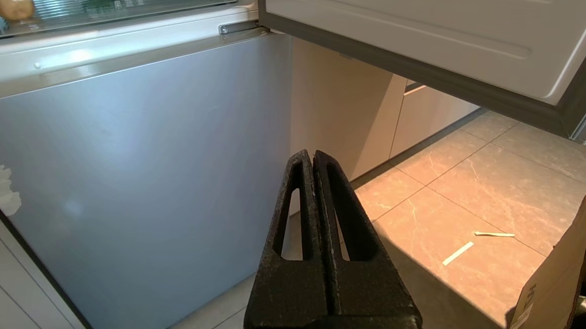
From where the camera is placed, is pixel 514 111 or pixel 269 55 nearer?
pixel 514 111

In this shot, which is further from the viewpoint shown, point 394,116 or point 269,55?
point 394,116

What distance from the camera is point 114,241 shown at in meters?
0.693

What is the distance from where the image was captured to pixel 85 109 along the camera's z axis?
0.536 meters

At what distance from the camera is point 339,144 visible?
3.939ft

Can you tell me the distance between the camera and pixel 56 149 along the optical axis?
535 millimetres

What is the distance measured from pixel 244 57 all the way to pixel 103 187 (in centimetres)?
37.6

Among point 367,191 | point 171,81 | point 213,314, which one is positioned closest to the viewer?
point 171,81

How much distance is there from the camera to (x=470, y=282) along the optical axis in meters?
1.133

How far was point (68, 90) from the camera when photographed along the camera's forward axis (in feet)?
1.663

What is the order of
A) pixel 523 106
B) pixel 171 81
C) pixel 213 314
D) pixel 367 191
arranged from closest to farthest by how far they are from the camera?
1. pixel 523 106
2. pixel 171 81
3. pixel 213 314
4. pixel 367 191

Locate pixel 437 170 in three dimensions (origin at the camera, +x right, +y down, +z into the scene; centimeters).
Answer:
(68.9, 2.8, 160.1)

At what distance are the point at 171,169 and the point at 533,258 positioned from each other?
4.230ft

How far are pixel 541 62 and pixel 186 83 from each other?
540 mm

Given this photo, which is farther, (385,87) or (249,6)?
(385,87)

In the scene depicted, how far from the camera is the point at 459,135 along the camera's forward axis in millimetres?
1823

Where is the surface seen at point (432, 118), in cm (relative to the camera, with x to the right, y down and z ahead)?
(65.3, -21.8, 157.7)

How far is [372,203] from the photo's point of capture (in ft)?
4.670

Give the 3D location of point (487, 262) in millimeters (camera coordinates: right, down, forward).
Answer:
(696, 354, 1194)

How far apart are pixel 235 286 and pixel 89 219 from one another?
590 mm

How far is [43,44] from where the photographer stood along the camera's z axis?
0.515 m

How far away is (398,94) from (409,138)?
322mm

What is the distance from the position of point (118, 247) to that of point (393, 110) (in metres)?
1.064
